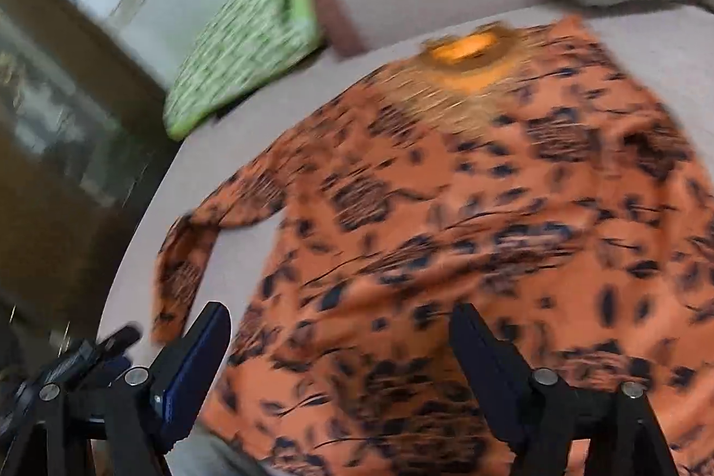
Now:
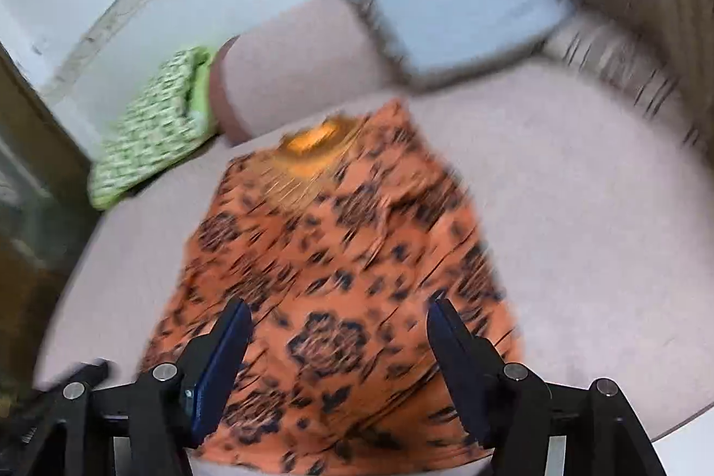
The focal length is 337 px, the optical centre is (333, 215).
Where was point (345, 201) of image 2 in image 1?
[540, 126]
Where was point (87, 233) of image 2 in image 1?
[164, 168]
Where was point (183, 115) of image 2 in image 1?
[281, 24]
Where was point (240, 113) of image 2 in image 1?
[354, 21]
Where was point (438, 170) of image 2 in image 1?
[657, 105]
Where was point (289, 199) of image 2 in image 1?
[450, 117]
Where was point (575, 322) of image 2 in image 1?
out of view
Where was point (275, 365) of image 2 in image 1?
hidden
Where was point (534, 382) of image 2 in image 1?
on the gripper
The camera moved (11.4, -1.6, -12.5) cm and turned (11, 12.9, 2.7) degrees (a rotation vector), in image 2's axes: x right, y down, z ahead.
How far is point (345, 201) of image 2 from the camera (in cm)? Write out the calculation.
Match in image 1: (540, 126)
Lens distortion: too large to triangulate
Estimated depth ≈ 45.0 cm
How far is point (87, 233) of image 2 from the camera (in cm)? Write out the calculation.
Match in image 1: (164, 168)
Lens distortion: too large to triangulate
Estimated depth ≈ 116.7 cm
